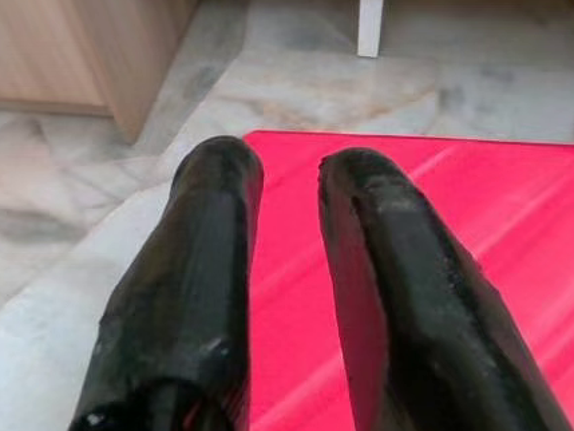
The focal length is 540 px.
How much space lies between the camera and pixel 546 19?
962mm

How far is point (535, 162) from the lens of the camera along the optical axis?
0.906 feet

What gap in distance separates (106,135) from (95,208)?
0.147 meters

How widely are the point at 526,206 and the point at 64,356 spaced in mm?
596

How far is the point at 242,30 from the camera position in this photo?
1002 mm

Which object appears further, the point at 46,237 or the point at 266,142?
the point at 46,237

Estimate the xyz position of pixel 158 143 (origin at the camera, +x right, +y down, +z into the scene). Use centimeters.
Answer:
(-21.3, -11.7, 85.5)

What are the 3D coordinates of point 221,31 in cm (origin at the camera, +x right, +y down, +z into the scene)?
(-13.1, -35.6, 100.4)

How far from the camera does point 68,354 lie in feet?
2.192

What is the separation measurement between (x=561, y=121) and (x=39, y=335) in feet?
2.687

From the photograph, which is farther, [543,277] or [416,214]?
[543,277]

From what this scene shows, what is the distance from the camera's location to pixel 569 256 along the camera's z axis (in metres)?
0.247

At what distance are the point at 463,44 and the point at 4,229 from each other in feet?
2.684

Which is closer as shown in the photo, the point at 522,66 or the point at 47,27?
the point at 47,27

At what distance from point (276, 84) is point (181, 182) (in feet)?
2.824

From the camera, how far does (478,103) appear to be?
33.86 inches

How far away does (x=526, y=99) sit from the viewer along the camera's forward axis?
861 mm

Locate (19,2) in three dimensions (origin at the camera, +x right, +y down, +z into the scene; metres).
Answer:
(-0.345, -0.273, 0.646)

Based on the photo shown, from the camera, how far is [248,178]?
0.085 meters

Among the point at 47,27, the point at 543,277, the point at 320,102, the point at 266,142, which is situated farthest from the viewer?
the point at 320,102

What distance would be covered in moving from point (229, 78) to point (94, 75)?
261 millimetres

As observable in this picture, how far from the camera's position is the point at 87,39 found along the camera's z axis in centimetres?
68.1

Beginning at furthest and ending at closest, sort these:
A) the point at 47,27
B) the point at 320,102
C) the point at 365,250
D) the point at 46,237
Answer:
1. the point at 320,102
2. the point at 46,237
3. the point at 47,27
4. the point at 365,250
